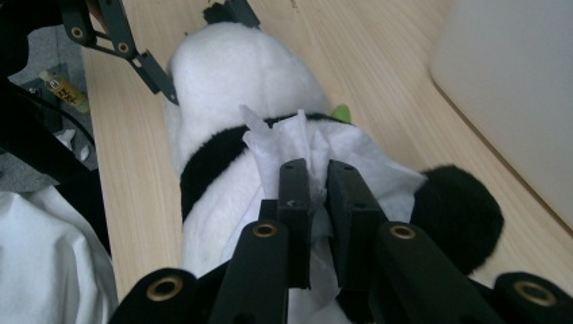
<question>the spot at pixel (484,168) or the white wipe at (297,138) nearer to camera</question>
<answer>The white wipe at (297,138).</answer>
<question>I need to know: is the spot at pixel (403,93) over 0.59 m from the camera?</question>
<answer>No.</answer>
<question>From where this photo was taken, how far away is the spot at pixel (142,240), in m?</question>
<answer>0.263 m.</answer>
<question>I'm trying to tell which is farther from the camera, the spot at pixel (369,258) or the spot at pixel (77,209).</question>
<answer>The spot at pixel (77,209).</answer>
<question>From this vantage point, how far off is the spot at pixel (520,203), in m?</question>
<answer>0.237 m.</answer>
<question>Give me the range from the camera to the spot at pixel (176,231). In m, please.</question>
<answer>0.262 m.</answer>
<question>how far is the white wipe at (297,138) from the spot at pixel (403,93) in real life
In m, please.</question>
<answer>0.210 m.</answer>
